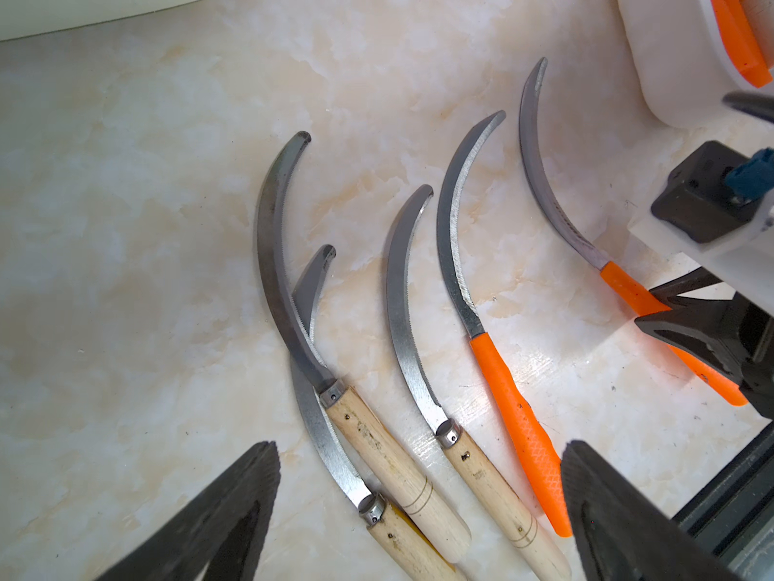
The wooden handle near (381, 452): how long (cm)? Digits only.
12.3
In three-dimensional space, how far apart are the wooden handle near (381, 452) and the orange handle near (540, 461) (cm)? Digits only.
11.3
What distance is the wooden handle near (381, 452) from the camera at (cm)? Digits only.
20.1
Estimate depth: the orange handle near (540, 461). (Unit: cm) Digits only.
22.9
